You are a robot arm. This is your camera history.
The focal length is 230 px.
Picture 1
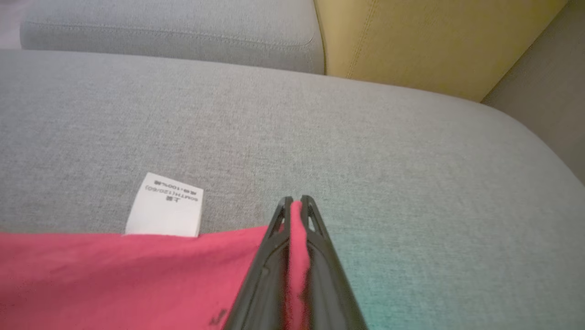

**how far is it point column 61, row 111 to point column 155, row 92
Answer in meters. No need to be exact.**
Roughly 0.07m.

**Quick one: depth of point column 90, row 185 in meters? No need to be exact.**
Roughly 0.13m.

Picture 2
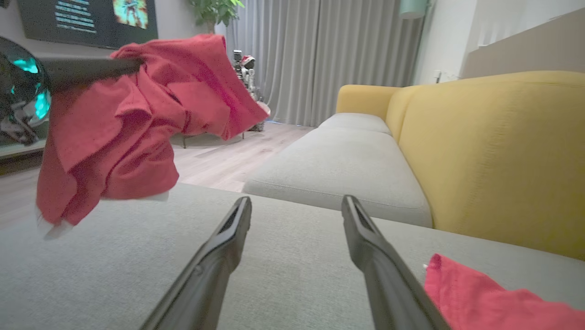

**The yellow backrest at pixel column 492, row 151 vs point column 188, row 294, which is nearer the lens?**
Point column 188, row 294.

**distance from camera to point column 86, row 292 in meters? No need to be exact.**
Roughly 0.25m.

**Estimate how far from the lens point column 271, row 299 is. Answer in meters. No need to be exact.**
Roughly 0.25m.

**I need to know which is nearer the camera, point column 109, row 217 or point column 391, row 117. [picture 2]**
Point column 109, row 217.

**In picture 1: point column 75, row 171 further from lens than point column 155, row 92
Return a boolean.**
False

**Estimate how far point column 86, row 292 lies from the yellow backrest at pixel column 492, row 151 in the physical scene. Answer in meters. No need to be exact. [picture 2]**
Roughly 0.70m.

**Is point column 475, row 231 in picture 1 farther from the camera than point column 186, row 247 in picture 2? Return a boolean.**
False

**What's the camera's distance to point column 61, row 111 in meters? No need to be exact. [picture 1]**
Roughly 0.17m.

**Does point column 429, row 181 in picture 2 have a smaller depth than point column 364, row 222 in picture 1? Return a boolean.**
False

